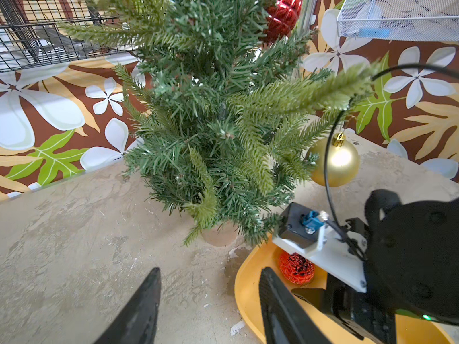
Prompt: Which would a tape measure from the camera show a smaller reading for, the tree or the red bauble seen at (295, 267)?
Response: the tree

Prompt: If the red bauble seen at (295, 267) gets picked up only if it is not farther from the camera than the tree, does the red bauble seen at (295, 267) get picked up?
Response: no

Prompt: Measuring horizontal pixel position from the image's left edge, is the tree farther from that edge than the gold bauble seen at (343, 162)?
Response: no

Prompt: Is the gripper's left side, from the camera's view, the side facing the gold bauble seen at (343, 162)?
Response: no

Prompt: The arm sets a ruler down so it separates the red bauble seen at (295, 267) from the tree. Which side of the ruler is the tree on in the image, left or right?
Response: left

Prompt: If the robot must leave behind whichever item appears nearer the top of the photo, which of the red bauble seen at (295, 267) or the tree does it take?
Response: the red bauble

